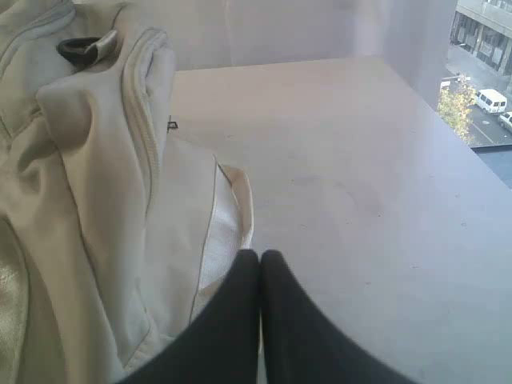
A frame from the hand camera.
does the gripper need to shift right to line up with the cream duffel bag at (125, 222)
Answer yes or no.
no
would 9cm of forward travel leave the gripper short of the cream duffel bag
Answer yes or no.
no
